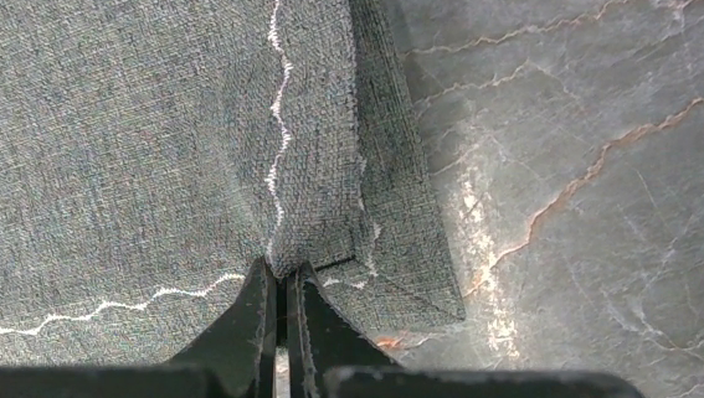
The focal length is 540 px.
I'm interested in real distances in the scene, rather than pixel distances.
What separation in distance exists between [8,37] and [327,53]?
0.102m

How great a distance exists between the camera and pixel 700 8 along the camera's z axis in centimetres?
14.4

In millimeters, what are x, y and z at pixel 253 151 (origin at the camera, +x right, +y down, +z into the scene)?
(-28, -13, 152)

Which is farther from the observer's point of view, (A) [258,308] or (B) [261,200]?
(B) [261,200]

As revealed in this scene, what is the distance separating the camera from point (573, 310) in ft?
0.546

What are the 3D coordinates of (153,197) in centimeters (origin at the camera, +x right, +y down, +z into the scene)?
(-6.2, 0.0, 16.2)

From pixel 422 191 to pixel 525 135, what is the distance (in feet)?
0.104

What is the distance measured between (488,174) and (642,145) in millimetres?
40

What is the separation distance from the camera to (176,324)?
0.558 feet

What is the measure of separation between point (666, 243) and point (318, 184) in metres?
0.098

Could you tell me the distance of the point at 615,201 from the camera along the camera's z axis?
15.7 centimetres

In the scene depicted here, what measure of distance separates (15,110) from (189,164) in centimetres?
6.1

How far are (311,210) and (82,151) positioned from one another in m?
0.077

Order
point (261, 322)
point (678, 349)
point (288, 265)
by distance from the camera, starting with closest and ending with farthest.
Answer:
point (261, 322) < point (288, 265) < point (678, 349)

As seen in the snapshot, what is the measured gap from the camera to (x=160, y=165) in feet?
0.525

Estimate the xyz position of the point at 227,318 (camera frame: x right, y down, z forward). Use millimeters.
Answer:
(-23, 22, 96)

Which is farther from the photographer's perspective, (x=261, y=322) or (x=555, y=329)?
(x=555, y=329)

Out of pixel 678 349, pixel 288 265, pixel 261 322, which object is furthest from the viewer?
pixel 678 349

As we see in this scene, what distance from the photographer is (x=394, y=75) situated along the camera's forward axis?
0.153 m

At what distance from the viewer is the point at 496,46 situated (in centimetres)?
15.0

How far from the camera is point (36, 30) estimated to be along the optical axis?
0.155m

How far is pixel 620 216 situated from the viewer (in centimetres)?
15.8

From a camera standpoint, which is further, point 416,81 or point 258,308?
point 416,81
